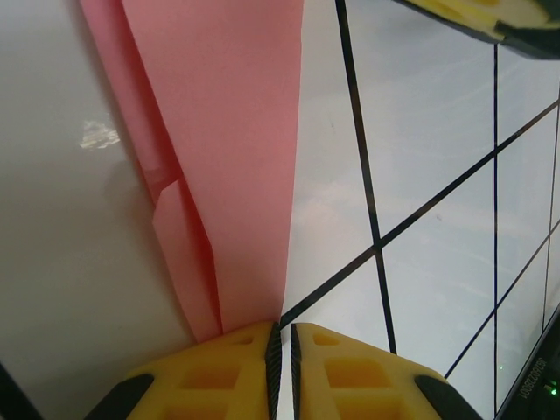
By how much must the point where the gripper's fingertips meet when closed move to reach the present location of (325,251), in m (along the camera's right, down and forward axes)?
(0.013, -0.022, 0.010)

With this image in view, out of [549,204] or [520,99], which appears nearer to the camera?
[520,99]

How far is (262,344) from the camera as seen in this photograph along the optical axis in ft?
0.250

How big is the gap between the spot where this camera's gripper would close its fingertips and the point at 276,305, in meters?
0.010

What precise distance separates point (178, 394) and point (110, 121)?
49 mm

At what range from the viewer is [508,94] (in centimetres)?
17.1

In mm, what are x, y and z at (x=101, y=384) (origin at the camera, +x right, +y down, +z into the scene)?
(-35, 34, 68)

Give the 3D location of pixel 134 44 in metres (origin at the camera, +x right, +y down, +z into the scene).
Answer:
(-0.026, -0.030, 0.061)

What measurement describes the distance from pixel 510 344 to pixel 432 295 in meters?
0.145

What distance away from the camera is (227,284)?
81 millimetres

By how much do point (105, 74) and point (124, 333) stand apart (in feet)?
0.163

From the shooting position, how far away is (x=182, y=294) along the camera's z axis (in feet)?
0.244

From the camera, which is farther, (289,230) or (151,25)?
(289,230)

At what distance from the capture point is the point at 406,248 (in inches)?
5.23

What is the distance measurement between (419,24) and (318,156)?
62 millimetres

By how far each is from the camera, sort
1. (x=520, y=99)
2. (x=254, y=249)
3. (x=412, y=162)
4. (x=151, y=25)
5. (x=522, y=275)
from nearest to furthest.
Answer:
(x=151, y=25), (x=254, y=249), (x=412, y=162), (x=520, y=99), (x=522, y=275)

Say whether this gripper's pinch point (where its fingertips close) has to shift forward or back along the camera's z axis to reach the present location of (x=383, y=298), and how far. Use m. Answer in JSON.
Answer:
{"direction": "forward", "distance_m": 0.035}

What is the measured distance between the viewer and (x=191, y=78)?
0.222 ft

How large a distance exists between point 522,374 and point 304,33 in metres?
0.326

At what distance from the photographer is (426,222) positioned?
13.9 cm

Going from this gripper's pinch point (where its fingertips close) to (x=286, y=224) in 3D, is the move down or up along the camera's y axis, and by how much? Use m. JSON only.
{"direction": "up", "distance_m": 0.031}

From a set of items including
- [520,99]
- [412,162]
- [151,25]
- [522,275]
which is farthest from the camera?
[522,275]

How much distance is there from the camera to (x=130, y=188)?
0.217ft

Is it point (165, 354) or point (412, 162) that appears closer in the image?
point (165, 354)

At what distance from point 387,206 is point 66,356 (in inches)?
3.94

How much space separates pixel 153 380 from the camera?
0.202ft

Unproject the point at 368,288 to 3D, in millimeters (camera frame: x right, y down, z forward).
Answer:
(32, 27, 121)
